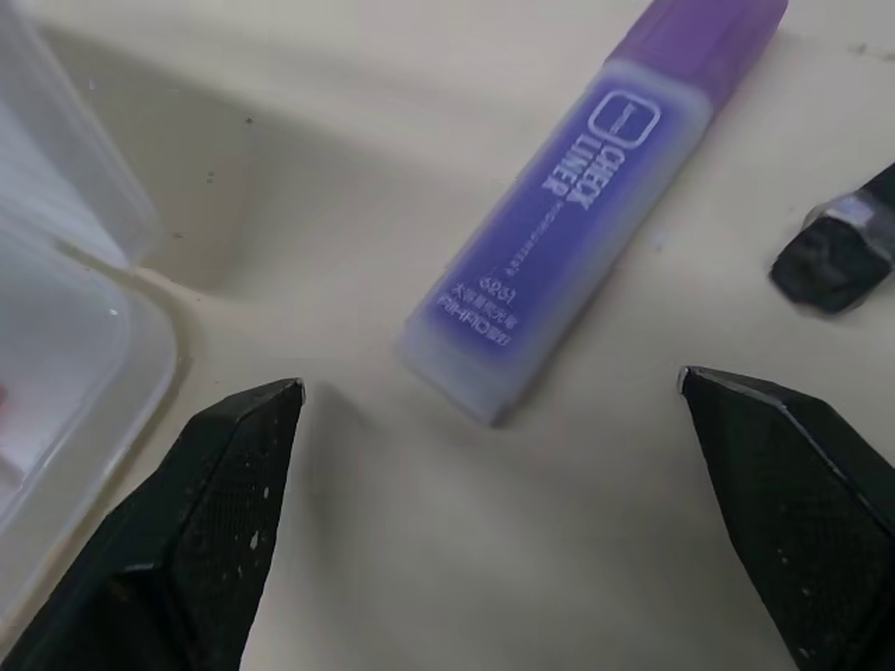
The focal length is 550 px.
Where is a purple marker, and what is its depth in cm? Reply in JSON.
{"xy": [590, 210], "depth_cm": 10.2}
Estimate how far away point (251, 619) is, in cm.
7.5
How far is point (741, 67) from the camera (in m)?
0.11
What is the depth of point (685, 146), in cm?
10.9
